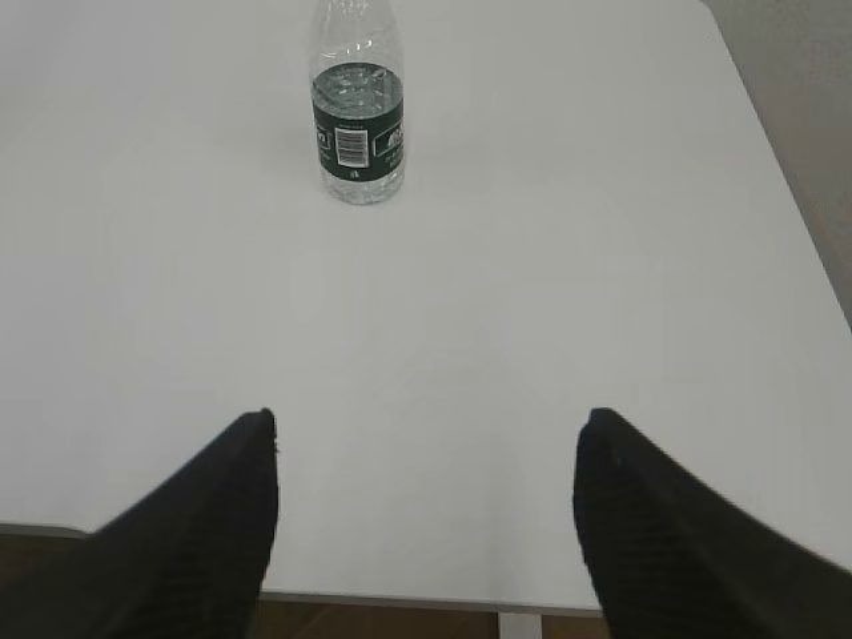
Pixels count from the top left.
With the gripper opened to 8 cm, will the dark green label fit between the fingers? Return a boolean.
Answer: true
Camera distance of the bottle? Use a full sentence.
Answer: Measured from the camera, the bottle is 39.1 cm away.
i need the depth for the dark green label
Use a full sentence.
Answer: From the viewpoint of this photo, the dark green label is 43.0 cm away.
